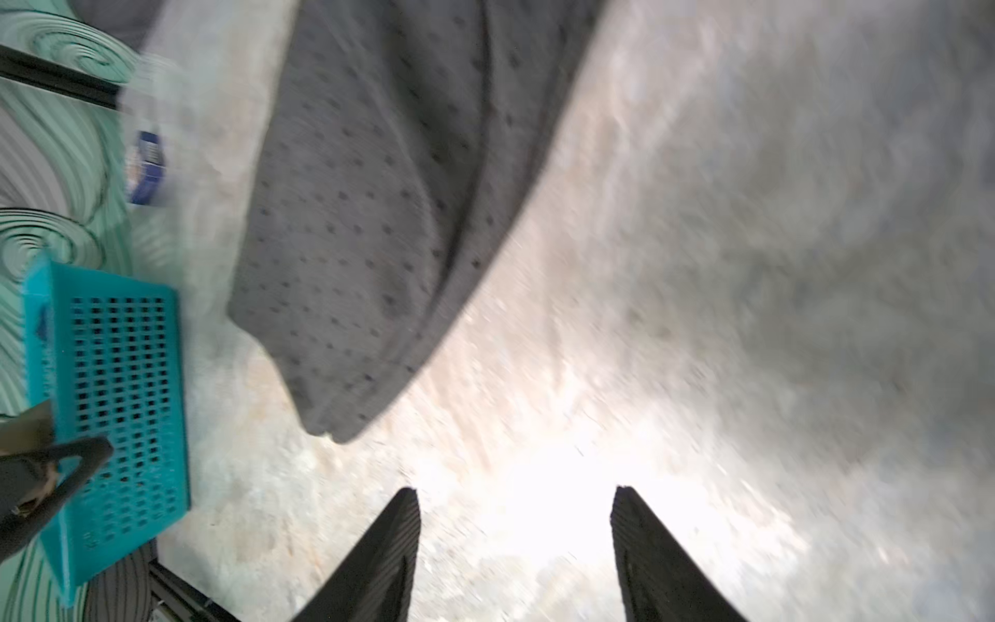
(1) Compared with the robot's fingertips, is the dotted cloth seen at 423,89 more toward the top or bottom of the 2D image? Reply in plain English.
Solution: The dotted cloth seen at 423,89 is nearer the top of the 2D image than the robot's fingertips.
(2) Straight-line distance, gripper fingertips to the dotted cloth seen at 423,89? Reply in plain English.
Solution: Distance from the fingertips to the dotted cloth seen at 423,89: 19.9 centimeters.
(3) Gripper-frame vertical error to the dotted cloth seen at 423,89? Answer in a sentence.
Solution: Move 10.3 centimeters up.
